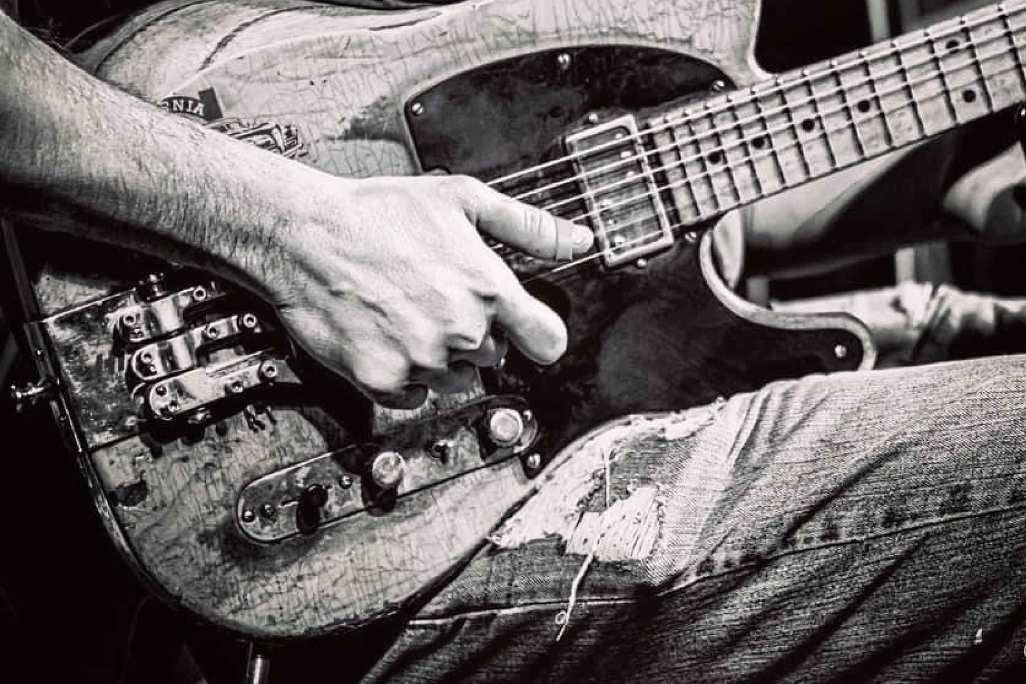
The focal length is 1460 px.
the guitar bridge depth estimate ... 66.8 cm
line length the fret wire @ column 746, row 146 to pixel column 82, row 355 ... 34.1 cm
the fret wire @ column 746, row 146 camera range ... 75.6 cm
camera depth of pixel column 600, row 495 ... 69.3 cm
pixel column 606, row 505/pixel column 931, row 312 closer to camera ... pixel column 606, row 505
